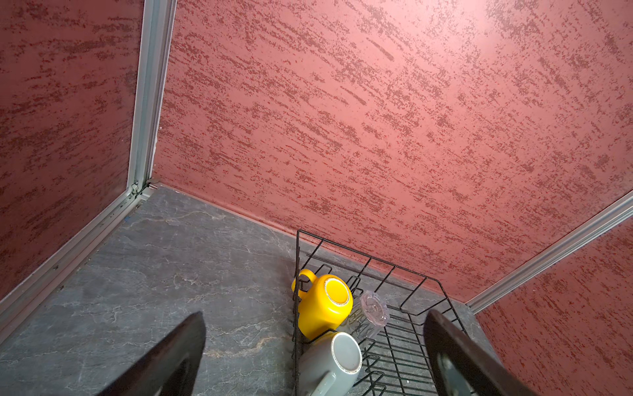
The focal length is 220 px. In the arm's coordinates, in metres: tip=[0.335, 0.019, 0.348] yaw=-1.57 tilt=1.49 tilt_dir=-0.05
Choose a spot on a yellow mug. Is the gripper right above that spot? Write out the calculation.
Yellow mug: at (326, 303)
Where the gripper would land: below the picture
Offset right in the picture ≈ 0.140 m
Offset up in the picture ≈ 0.178 m
Picture right, in the arm's axes = (cos(yaw), sin(yaw)) = (cos(-1.57), sin(-1.57)) = (0.001, -1.000)
Picture up, in the arm's axes = (-sin(yaw), cos(yaw)) = (1.000, 0.001)
Move = offset right · picture right + offset up · picture up = 0.140 · (0.001, -1.000) + 0.178 · (1.000, 0.001) = (0.178, -0.140) m
Target = tip + move = (0.335, 0.019) + (0.178, -0.140) = (0.513, -0.121) m
Distance to move = √(0.178² + (-0.140)²) = 0.226 m
Lined up (within 0.02 m)? 0.226 ≥ 0.02, so no
